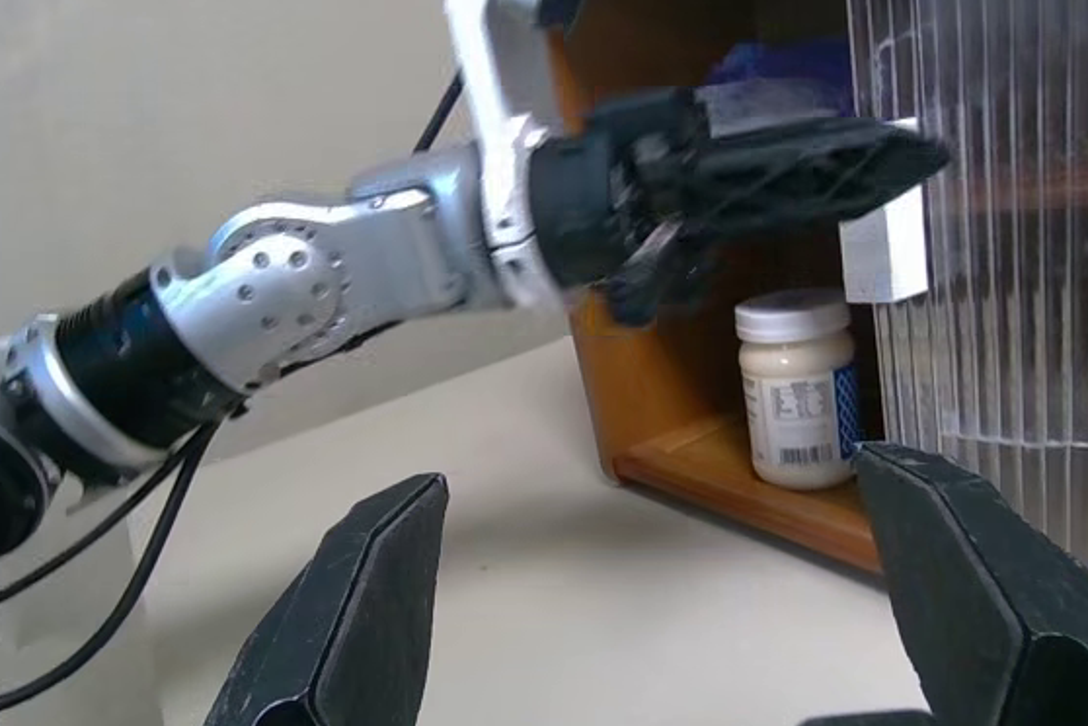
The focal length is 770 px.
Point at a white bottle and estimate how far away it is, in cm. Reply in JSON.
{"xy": [800, 346], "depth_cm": 37.6}
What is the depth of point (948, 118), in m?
0.26
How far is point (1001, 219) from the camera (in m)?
0.25
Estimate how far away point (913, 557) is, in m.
0.09
